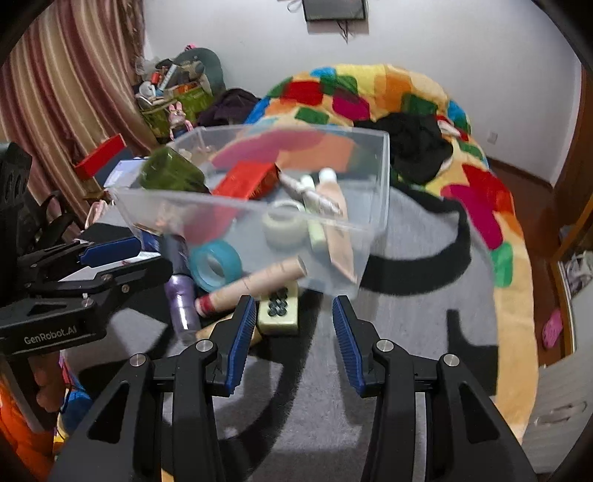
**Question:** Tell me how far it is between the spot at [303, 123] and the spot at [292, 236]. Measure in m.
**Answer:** approximately 0.597 meters

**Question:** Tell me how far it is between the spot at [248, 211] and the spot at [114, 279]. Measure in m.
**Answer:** approximately 0.091 meters

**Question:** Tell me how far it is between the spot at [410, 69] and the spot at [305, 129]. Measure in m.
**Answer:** approximately 1.562 meters

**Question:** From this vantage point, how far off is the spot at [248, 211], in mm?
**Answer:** approximately 129 millimeters

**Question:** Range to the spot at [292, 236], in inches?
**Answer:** approximately 5.2 inches

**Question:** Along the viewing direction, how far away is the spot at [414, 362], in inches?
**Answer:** approximately 2.7 inches

